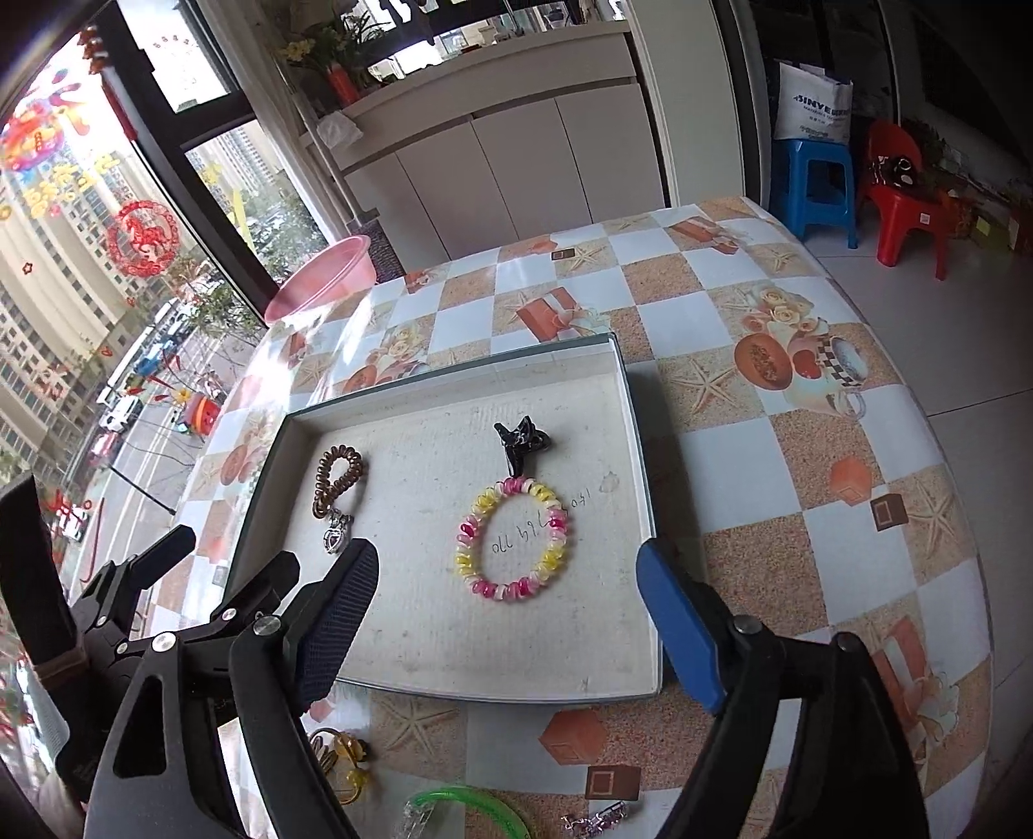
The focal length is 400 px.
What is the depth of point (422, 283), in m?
0.457
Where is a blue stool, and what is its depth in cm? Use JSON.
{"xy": [805, 196], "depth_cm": 91.5}
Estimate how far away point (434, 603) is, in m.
0.213
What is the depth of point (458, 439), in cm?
27.9
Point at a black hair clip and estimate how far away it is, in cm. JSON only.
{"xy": [525, 438], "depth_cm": 24.1}
